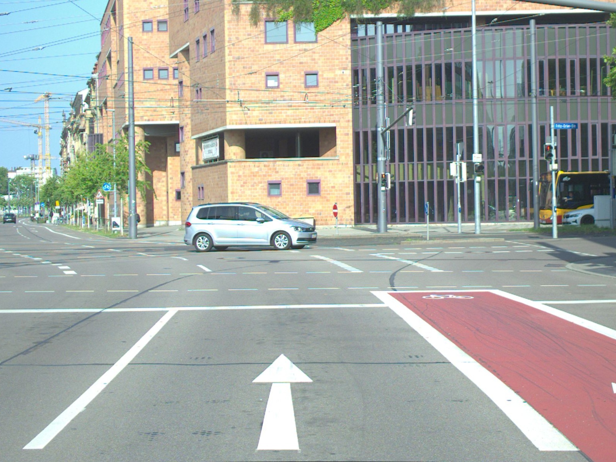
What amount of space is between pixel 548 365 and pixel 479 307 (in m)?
6.42

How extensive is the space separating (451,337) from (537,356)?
1.91 meters

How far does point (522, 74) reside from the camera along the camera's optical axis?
77.7 metres

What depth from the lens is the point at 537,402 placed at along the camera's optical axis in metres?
10.0

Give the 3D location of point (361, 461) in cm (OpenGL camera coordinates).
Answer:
(32, -134, -774)

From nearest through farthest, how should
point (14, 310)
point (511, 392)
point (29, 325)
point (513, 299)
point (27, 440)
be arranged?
point (27, 440), point (511, 392), point (29, 325), point (14, 310), point (513, 299)

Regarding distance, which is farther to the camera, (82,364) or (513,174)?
(513,174)

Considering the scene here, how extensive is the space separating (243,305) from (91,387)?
8.55 meters

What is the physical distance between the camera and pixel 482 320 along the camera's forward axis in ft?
54.5

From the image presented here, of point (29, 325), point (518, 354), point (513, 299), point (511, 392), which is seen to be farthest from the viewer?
point (513, 299)

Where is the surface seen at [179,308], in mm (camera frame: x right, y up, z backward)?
(-1825, -1093, -18692)

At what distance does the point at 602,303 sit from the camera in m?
19.1

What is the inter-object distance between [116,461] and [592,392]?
4.31 m

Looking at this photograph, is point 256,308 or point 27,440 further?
point 256,308

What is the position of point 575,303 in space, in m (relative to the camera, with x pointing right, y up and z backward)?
(3.88, -1.05, -19.12)

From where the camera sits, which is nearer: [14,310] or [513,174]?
[14,310]

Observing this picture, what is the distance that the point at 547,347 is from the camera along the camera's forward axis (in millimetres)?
13519

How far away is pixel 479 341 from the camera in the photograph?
14140 millimetres

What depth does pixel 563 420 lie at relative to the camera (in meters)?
9.18

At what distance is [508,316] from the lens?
1702 cm

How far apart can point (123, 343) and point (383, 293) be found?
8115mm

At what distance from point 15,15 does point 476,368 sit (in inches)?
1004

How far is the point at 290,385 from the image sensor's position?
10.9m
